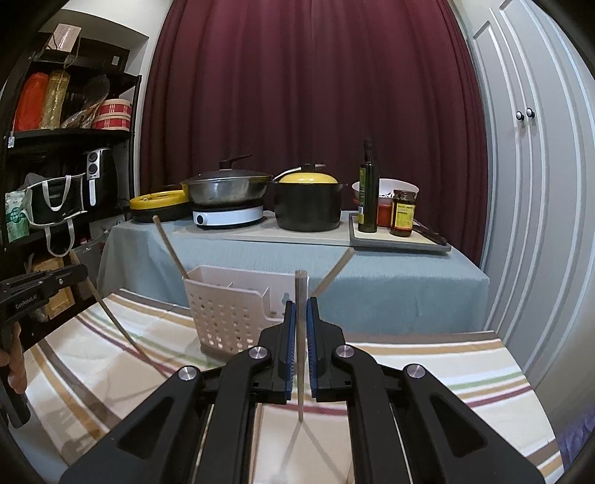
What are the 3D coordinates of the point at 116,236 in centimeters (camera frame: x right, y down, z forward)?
(-70.6, -5.6, 66.7)

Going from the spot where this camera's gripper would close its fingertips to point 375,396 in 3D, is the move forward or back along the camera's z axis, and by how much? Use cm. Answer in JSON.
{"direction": "back", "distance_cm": 7.2}

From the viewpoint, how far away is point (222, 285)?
360 mm

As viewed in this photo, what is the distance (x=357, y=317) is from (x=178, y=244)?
55.6 cm

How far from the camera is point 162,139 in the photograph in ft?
3.28

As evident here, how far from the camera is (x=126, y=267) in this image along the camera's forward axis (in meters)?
0.66

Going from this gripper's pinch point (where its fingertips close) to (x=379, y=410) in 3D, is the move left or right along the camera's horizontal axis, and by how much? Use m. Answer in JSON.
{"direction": "right", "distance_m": 0.022}

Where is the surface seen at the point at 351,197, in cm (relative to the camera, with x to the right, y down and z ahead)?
(22.7, -23.9, 97.4)

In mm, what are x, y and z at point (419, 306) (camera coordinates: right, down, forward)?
(286, 132, 487)

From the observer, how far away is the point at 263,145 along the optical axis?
990 mm

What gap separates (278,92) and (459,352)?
1172mm

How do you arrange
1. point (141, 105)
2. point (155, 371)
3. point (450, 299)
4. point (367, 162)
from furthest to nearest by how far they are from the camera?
point (141, 105) → point (367, 162) → point (450, 299) → point (155, 371)

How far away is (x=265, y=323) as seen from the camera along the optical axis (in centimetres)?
29.5

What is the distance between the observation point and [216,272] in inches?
14.06

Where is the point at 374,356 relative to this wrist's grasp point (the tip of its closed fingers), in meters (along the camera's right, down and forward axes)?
(0.126, 0.143, 0.219)

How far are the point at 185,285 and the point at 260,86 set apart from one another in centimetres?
100.9

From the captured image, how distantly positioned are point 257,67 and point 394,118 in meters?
0.71

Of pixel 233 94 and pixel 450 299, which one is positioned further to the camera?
pixel 233 94

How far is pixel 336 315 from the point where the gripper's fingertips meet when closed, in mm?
421

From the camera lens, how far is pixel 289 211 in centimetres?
67.7

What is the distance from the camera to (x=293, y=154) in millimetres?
1017

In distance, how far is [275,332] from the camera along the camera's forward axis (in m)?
0.10

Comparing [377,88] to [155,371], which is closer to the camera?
[155,371]

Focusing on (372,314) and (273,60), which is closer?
(372,314)

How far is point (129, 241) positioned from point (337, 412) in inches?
32.25

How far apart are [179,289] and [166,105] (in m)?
1.05

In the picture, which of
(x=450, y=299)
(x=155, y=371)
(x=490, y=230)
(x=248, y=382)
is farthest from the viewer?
(x=490, y=230)
